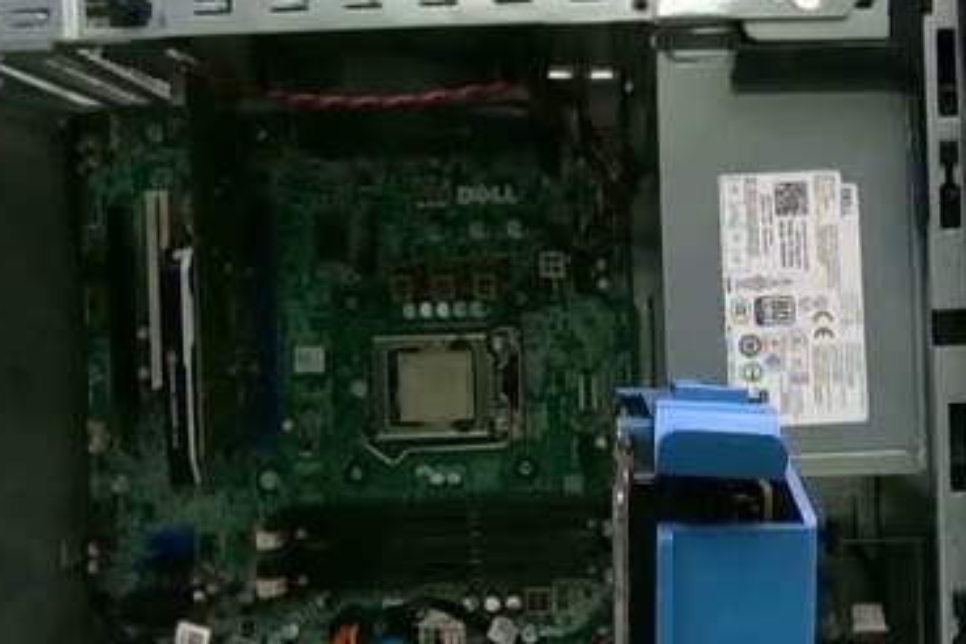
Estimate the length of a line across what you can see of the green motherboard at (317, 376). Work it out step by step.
Physical size ≈ 24.3 cm
Edges: (87, 384), (636, 367)
Apparent size = √((636 − 87)² + (384 − 367)²) = 549 px
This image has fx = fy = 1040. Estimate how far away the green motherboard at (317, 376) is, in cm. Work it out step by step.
Depth = focal length × physical size / apparent size = 1040 × 24.3 / 549 = 46.0 cm
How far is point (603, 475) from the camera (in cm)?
45.7
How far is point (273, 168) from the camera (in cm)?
45.5
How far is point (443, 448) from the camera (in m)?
0.453
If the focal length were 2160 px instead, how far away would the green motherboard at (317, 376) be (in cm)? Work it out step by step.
Depth = focal length × physical size / apparent size = 2160 × 24.3 / 549 = 95.6 cm
